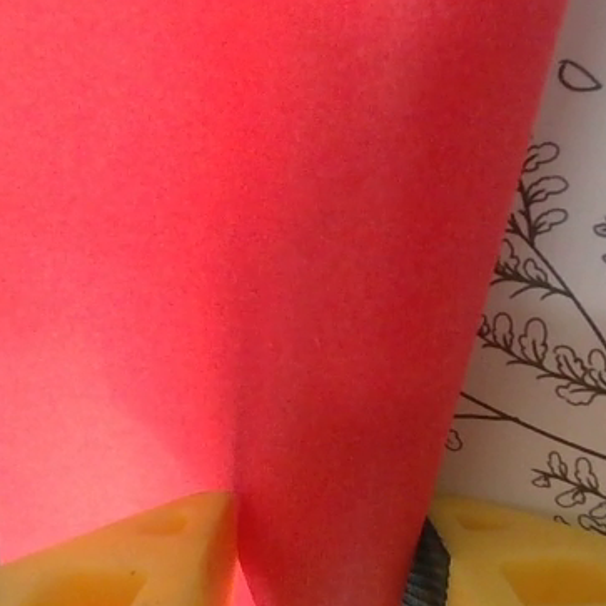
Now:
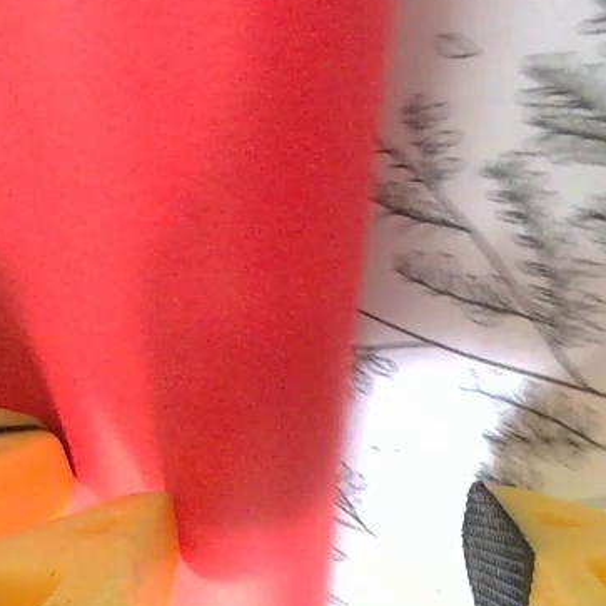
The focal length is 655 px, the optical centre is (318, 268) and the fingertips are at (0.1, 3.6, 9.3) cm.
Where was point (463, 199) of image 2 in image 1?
[566, 258]
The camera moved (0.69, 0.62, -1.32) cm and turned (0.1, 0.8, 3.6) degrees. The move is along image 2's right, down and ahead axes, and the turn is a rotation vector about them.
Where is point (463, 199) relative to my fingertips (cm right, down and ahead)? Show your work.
Same point in image 1: (566, 258)
Lens distortion: small
Without the rotation = (566, 258) rotated by (-0.1, -0.8, -3.6) degrees = (555, 244)
Parallax in x = 555 - 463 = 92 px
Pixels from centre = 555 - 318 = 237 px
Depth = (focal length * move right - pixels from centre * move ahead) / parallax = (655 * 0.69 - 237 * (-1.32)) / 92 = (451.95 - (-312.84)) / 92 = 764.79 / 92 = 8.3 cm
Right of the camera = (x - centre x) * depth / focal length = (463 - 318) * 8.3 / 655 = 1.8 cm
Down from the camera = (y - centre y) * depth / focal length = (199 - 268) * 8.3 / 655 = -0.9 cm
Offset = (right, down, depth) - fingertips = (1.8, -0.9, 8.3) - (0.1, 3.6, 9.3) = (1.7, -4.5, -1.0) cm
Would the fingertips close on that exact spot? no
